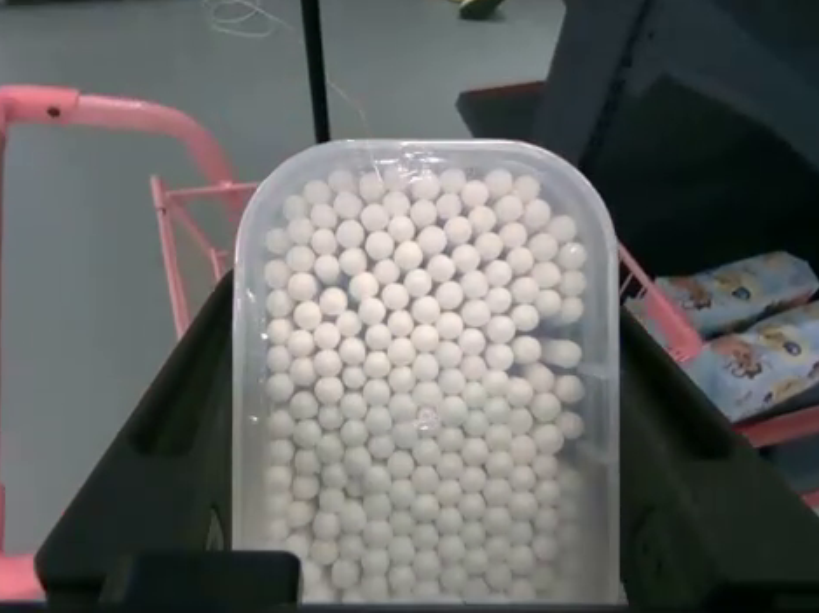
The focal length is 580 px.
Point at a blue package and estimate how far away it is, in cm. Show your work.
Location: (762, 365)
Endpoints: (762, 321), (795, 393)
Apparent size = √((795 − 762)² + (393 − 321)²) = 79 px
True size ≈ 9.5 cm
Distance from the camera = focal length × true size ÷ apparent size = 580 × 9.5 ÷ 79 = 69.7 cm
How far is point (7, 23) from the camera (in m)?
2.057
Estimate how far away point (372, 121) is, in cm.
182.6
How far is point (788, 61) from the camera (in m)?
0.441
